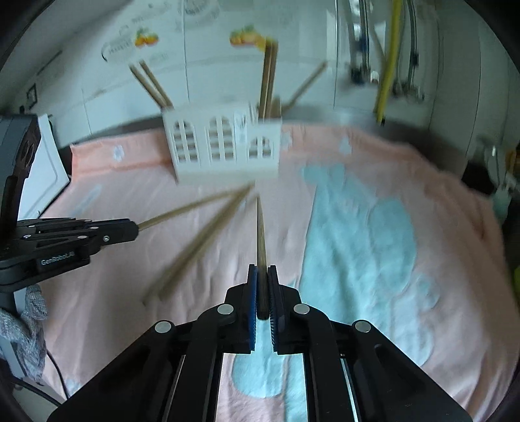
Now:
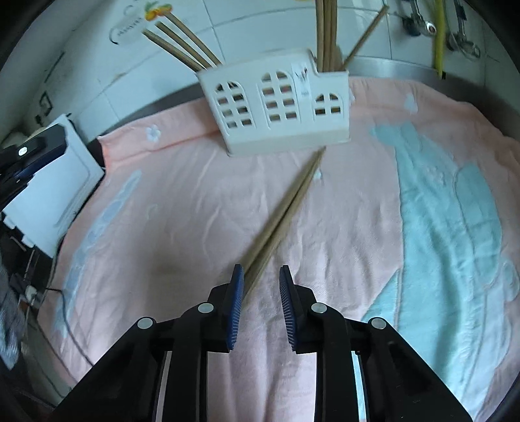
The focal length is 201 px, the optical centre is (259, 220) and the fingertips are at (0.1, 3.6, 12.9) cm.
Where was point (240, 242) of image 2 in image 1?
[173, 252]
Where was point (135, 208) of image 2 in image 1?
[94, 217]
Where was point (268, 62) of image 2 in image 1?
[216, 109]
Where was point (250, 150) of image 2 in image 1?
[194, 180]
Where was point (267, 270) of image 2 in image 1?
[190, 274]
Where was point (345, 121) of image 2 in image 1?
[274, 162]
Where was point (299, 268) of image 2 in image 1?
[213, 274]
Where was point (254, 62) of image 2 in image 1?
[205, 108]
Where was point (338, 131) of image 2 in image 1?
[267, 170]
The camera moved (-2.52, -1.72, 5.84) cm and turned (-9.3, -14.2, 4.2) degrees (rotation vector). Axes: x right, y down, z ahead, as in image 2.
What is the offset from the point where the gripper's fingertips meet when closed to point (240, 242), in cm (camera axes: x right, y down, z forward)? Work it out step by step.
Match in image 1: (173, 252)
Lens distortion: too large to triangulate
Depth: about 19.3 cm
Right of the camera = (x - centre x) * depth / focal length = (240 - 259) * 19.3 / 201 = -1.8 cm
Down from the camera = (y - centre y) * depth / focal length = (242 - 220) * 19.3 / 201 = 2.1 cm
From the fingertips = (right, down, depth) - fingertips = (-1.8, 2.1, 19.3) - (0.1, 3.6, 12.9) = (-1.9, -1.5, 6.4) cm
Between the fingers? no
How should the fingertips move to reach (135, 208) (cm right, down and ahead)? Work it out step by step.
Match in image 1: (94, 217)
Lens distortion: too large to triangulate
Depth: about 28.7 cm
Right of the camera: about -20.5 cm
Down from the camera: about -2.0 cm
From the fingertips = (right, down, depth) - fingertips = (-20.5, -2.0, 28.7) - (0.1, 3.6, 12.9) = (-20.6, -5.6, 15.8) cm
Between the fingers? no
